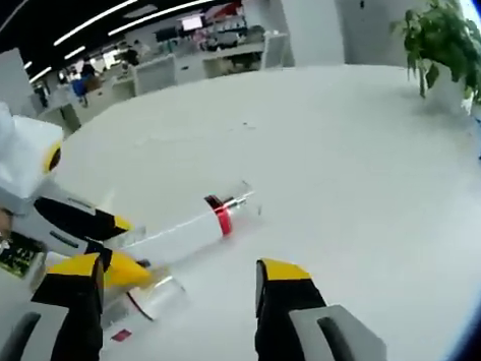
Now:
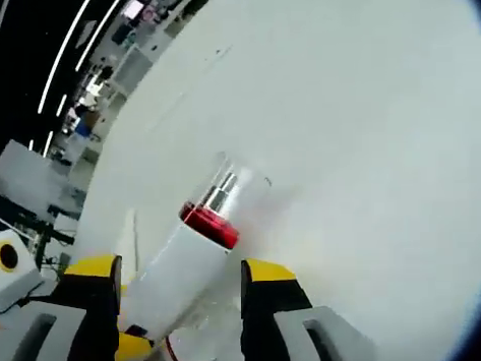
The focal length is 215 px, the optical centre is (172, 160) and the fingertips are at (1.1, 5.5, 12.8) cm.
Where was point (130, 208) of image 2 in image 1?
[109, 190]
